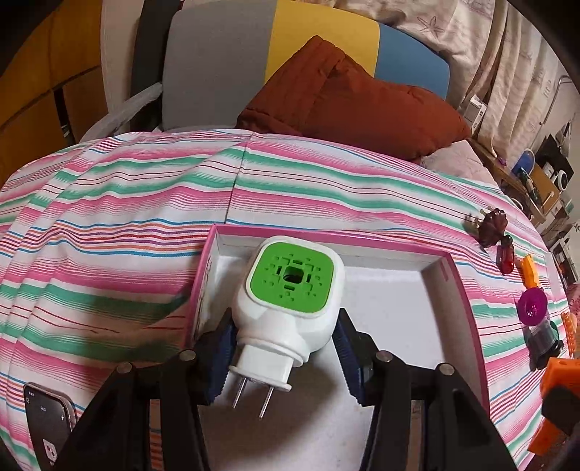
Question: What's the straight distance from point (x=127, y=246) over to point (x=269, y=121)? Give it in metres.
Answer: Approx. 0.31m.

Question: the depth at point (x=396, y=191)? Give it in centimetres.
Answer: Approx. 24cm.

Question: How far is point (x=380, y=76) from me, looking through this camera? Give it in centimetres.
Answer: Approx. 56cm.

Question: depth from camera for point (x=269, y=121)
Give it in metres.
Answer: Approx. 0.33m.

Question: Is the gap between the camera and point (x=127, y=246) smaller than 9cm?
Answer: Nope.

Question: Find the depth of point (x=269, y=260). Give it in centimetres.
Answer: Approx. 10cm.

